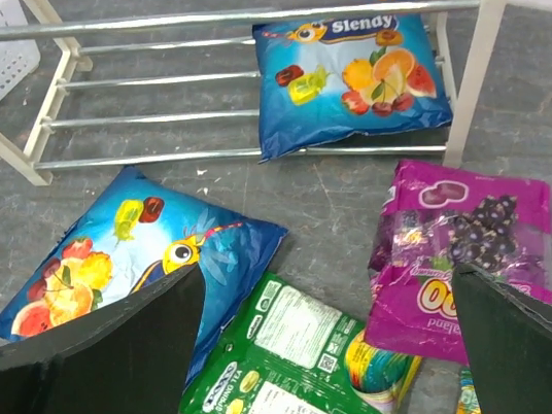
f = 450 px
Image question: is the green bag at (309, 370) up or down from the magenta bag at (458, 253)? down
gripper close to the green bag at (309, 370): should it move right or left to line up? left
Toward which side of the frame must the magenta bag at (458, 253) be moved to get to the green bag at (309, 370)? Say left or right. left
